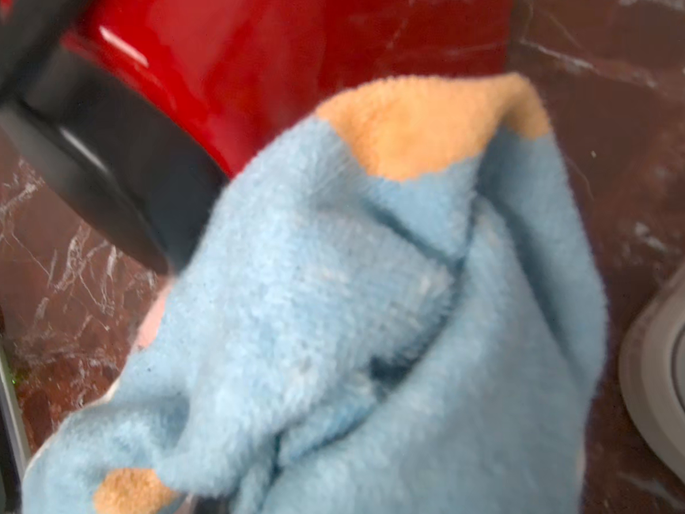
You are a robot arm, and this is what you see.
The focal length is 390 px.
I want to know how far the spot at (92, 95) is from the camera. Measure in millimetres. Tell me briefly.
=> From the lens, the spot at (92, 95) is about 68 mm away.
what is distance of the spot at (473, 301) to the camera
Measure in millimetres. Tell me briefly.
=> The spot at (473, 301) is at a depth of 72 mm.
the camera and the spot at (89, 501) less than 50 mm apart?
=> no
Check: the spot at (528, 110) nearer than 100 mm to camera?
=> yes
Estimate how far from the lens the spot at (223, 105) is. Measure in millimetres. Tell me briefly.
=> The z-distance from the camera to the spot at (223, 105) is 82 mm.
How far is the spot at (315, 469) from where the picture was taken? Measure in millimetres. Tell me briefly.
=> Measured from the camera, the spot at (315, 469) is 62 mm away.
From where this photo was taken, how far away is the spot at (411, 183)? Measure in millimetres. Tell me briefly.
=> The spot at (411, 183) sits 69 mm from the camera.
